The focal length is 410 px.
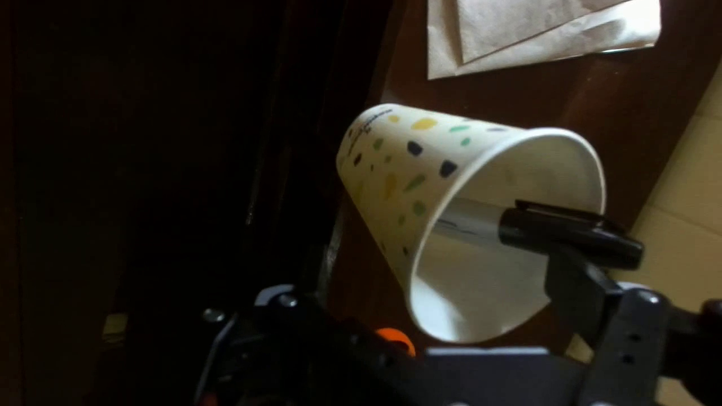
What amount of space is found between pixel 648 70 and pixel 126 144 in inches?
18.24

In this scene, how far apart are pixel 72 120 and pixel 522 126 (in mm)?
403

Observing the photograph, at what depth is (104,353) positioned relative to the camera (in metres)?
0.349

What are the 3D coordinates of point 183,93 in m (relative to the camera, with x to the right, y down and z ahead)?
(-0.182, -0.114, 0.418)

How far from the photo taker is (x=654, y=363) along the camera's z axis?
0.273ft

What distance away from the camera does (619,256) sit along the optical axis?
0.139 meters

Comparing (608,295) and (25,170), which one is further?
(25,170)

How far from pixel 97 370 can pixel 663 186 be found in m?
0.496

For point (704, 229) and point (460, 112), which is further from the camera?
point (704, 229)

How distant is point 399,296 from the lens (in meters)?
0.292

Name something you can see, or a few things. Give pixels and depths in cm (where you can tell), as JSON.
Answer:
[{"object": "cup", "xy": [389, 180]}, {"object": "black-capped marker", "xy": [570, 234], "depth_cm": 14.7}]

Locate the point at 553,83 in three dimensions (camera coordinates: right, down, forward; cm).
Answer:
(12.4, -8.1, 27.2)

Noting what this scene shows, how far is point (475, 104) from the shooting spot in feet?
0.840

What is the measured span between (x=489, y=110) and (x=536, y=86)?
0.036 metres

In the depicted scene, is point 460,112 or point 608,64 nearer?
point 460,112

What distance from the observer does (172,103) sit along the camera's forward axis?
0.419 metres

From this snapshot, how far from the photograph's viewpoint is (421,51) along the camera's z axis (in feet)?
0.742

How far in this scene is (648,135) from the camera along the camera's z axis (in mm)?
327
